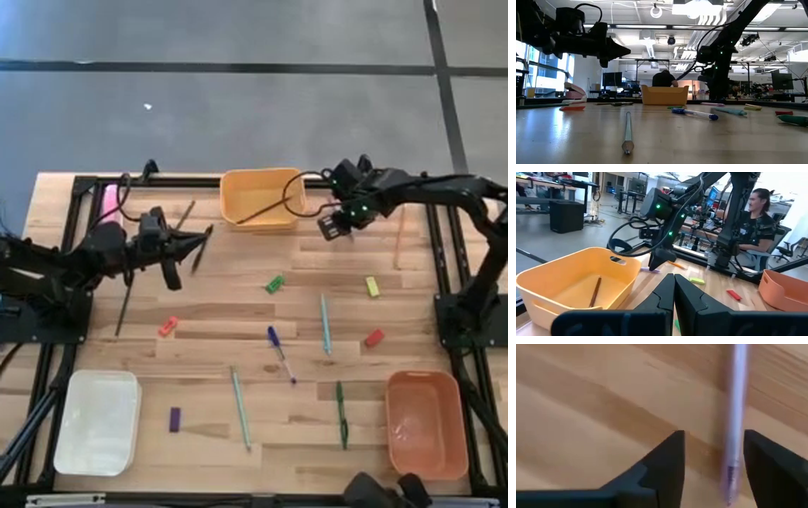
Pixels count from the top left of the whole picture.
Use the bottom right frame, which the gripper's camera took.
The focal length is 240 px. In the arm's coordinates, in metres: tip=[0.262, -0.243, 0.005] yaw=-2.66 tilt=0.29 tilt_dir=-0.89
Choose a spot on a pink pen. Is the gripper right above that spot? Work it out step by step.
Pink pen: pixel (738, 369)
Where the gripper would land: (716, 431)
Offset right in the image ≈ 0.011 m
Offset up in the image ≈ 0.032 m
Image right, in the arm's axes = (cos(yaw), sin(yaw)) = (cos(-2.66), sin(-2.66)) = (-0.886, -0.463)
Image up, in the arm's axes = (-sin(yaw), cos(yaw)) = (0.463, -0.886)
Move = offset right × image right + offset up × image up = 0.011 × (-0.886, -0.463) + 0.032 × (0.463, -0.886) = (0.005, -0.033) m
Goal = tip + move = (0.262, -0.243) + (0.005, -0.033) = (0.267, -0.276) m
Length of the move = √(0.005² + (-0.033)²) = 0.033 m
Lined up (within 0.02 m)? 0.033 ≥ 0.02, so no
